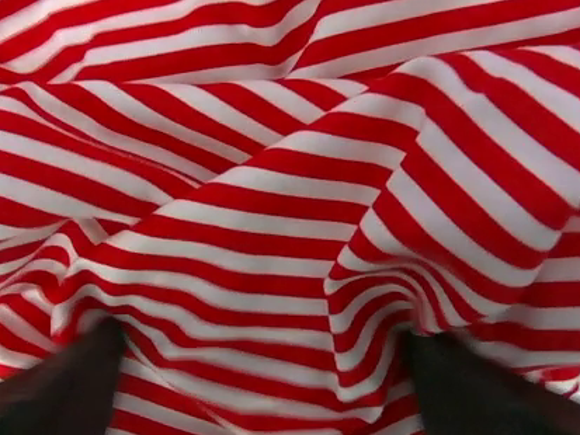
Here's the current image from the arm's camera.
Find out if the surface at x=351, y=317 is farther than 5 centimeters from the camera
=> yes
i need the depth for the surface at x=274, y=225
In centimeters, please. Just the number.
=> 11.7
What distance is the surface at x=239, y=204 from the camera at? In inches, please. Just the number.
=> 4.6
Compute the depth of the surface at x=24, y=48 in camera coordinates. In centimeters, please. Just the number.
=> 13.6
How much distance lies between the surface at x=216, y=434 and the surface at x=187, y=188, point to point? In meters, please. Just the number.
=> 0.059
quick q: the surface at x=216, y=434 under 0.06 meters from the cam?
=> no
